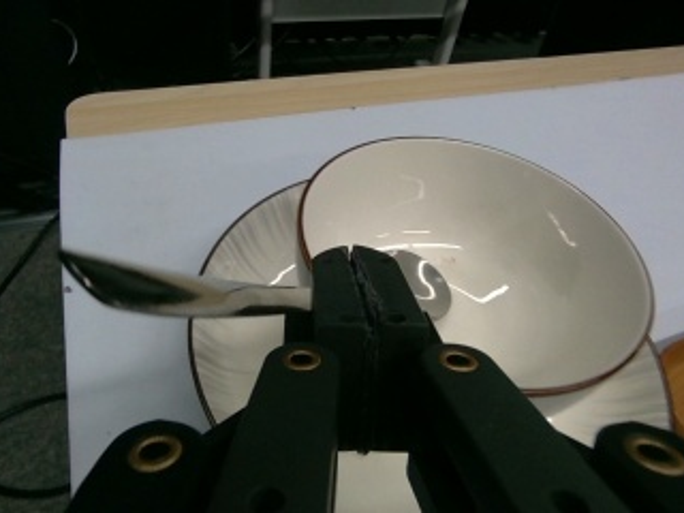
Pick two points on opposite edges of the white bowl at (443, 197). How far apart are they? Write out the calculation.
Physical span ≈ 11.1 cm
Opposite edges: (335, 158), (638, 343)
Span in the image = √((638 − 335)² + (343 − 158)²) = 355 px
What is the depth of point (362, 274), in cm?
10.5
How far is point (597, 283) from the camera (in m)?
0.158
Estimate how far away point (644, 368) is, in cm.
17.4
